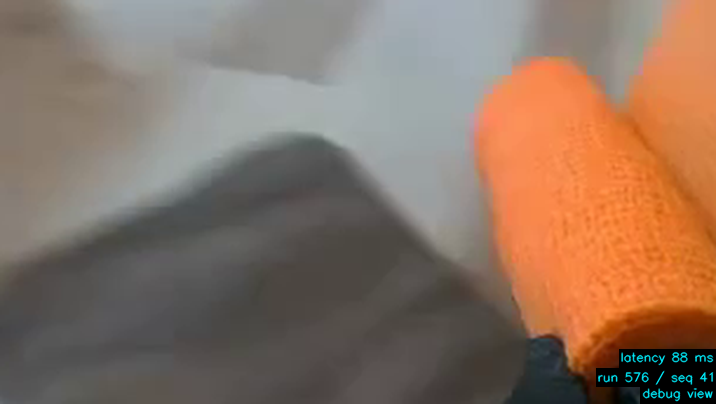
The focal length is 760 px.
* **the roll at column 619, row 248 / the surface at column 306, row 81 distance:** 7 inches
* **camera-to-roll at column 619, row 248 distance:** 4 inches
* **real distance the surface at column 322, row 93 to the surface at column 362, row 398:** 4 inches
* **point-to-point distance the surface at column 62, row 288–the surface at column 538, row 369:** 6 inches
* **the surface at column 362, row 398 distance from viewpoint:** 7 inches
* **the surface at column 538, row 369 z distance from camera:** 3 inches
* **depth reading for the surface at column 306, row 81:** 10 inches
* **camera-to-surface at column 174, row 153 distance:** 9 inches
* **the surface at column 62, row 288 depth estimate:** 8 inches
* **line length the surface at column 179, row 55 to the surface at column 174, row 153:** 2 inches
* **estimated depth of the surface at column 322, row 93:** 10 inches
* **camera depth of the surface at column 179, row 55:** 11 inches
